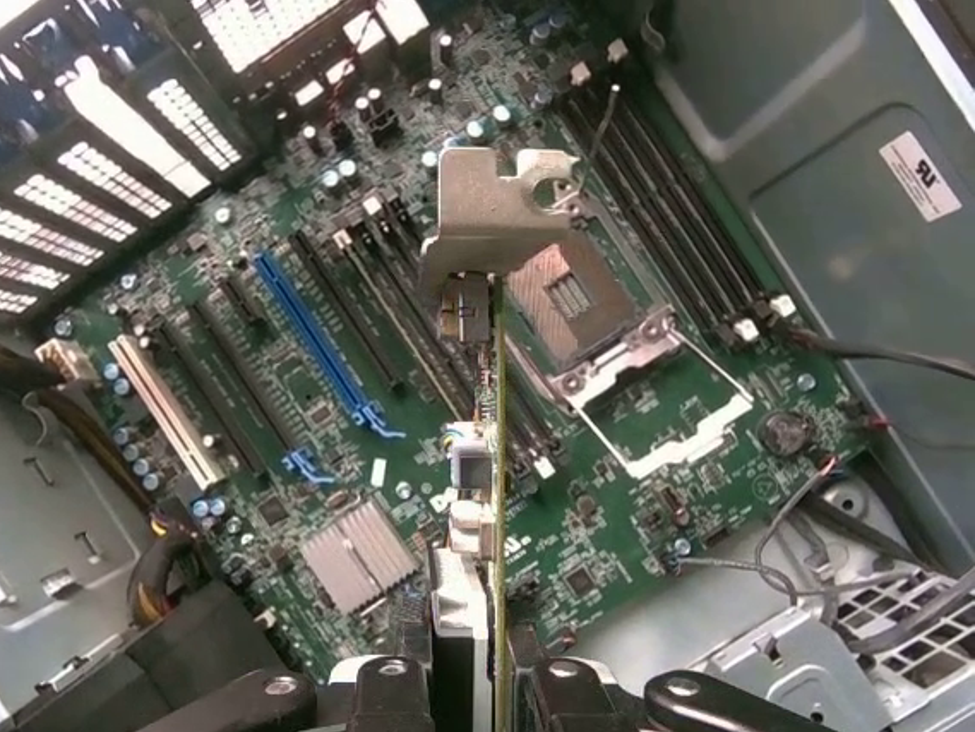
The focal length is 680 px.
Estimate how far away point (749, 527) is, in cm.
33.7
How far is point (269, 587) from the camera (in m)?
0.342
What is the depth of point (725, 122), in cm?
30.2
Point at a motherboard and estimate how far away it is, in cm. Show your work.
Position in the image: (283, 391)
Opposite edges: (288, 116), (610, 611)
Apparent span = sqrt((610 - 288)^2 + (611 - 116)^2) = 591 px
Real span ≈ 29.4 cm
Depth = focal length * real span / apparent span = 680 * 29.4 / 591 = 33.8 cm
